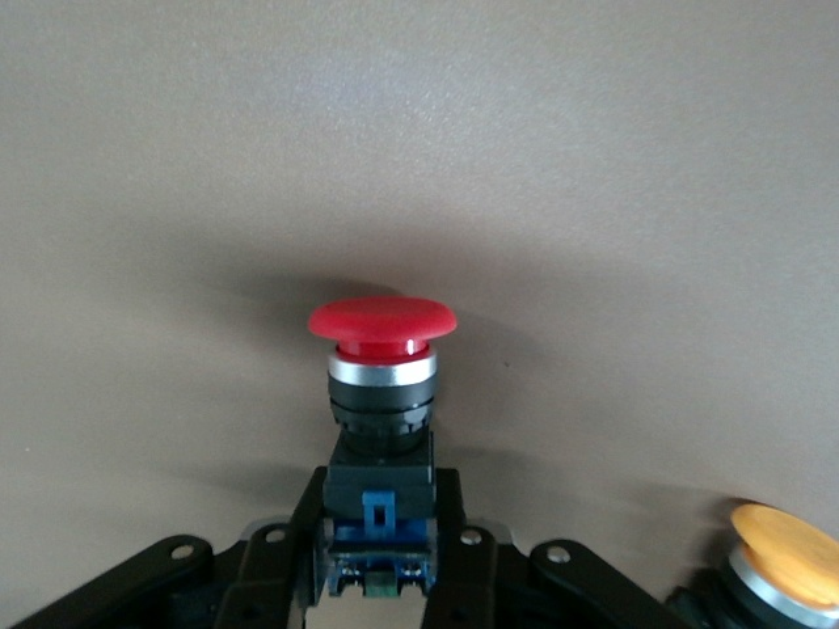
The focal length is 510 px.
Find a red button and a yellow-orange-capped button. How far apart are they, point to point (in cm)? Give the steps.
Red button: pixel (374, 328), depth ~ 12.3 cm
Yellow-orange-capped button: pixel (788, 551), depth ~ 15.0 cm
Difference across the image ~ 13.8 cm
Depth difference = 15.0 - 12.3 = 2.7 cm
Straight-line distance = sqrt(difference across the image**2 + depth difference**2) = sqrt(13.8**2 + 2.7**2) = 14.1 cm
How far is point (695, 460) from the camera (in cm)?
16.7
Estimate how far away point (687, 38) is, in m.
0.138
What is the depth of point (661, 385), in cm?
16.2
